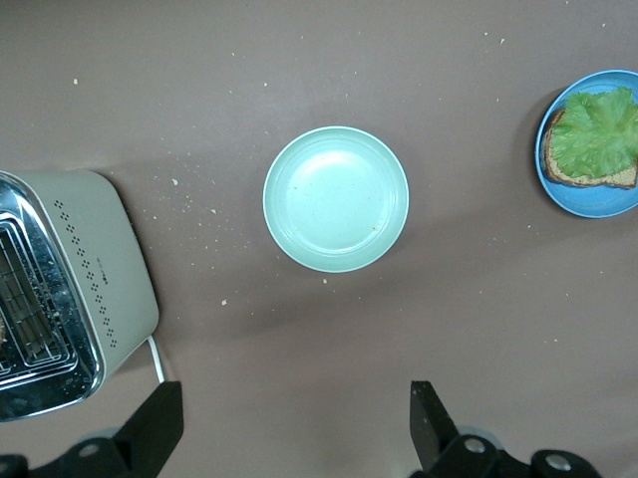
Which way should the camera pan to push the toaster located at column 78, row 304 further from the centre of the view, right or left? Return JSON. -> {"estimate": "right"}
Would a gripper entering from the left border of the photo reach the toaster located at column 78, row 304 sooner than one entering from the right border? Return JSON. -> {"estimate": "yes"}
